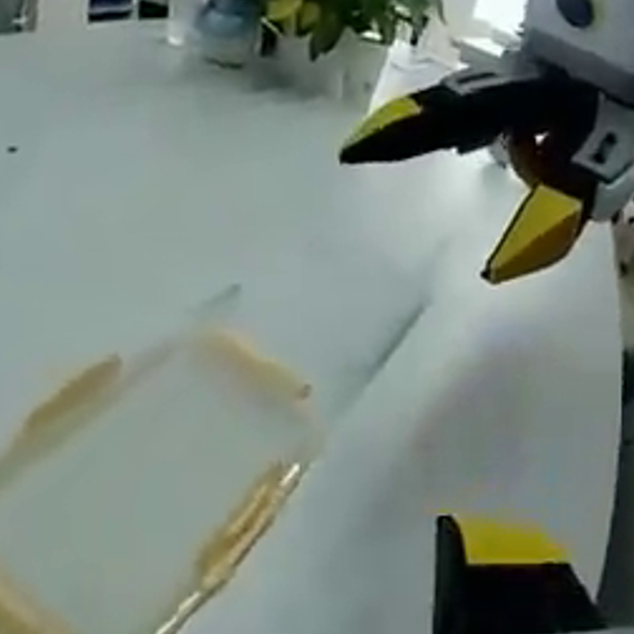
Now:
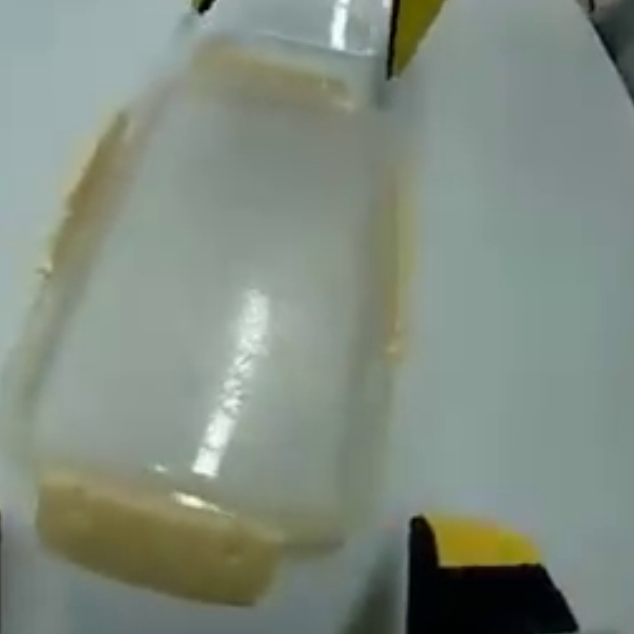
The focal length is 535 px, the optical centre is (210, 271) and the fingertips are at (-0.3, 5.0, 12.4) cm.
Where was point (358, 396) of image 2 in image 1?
[169, 600]
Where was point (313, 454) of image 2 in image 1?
[116, 615]
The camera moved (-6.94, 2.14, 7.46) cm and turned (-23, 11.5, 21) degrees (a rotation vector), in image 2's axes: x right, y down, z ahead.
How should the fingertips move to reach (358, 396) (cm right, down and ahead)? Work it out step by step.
In image 1: (169, 600)
Lens distortion: large, but it mostly cancels out here
Without the rotation = (169, 600) rotated by (23, -11.5, -21) degrees = (144, 370)
Shift in x = 144 - 358 = -214 px
Pixels from centre = 144 - 210 = -66 px
Depth = (focal length × move right - pixels from centre × move ahead) / shift = (535 × (-6.94) - (-66) × 7.46) / (-214) = (-3712.9 - (-492.36)) / (-214) = -3220.54 / (-214) = 15.0 cm
Right of the camera ≈ 4.4 cm
Down from the camera ≈ 3.7 cm
From the fingertips = (right, down, depth) - fingertips = (4.4, 3.7, 15.0) - (-0.3, 5.0, 12.4) = (4.7, -1.3, 2.6) cm
Would the fingertips close on that exact spot? no
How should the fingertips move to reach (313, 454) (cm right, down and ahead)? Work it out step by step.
In image 1: (116, 615)
Lens distortion: large, but it mostly cancels out here
Without the rotation = (116, 615) rotated by (23, -11.5, -21) degrees = (105, 399)
Shift in x = 105 - 313 = -208 px
Pixels from centre = 105 - 210 = -105 px
Depth = (focal length × move right - pixels from centre × move ahead) / shift = (535 × (-6.94) - (-105) × 7.46) / (-208) = (-3712.9 - (-783.3)) / (-208) = -2929.6 / (-208) = 14.1 cm
Right of the camera ≈ 2.9 cm
Down from the camera ≈ 5.1 cm
From the fingertips = (right, down, depth) - fingertips = (2.9, 5.1, 14.1) - (-0.3, 5.0, 12.4) = (3.2, 0.1, 1.7) cm
Would the fingertips close on that exact spot? no
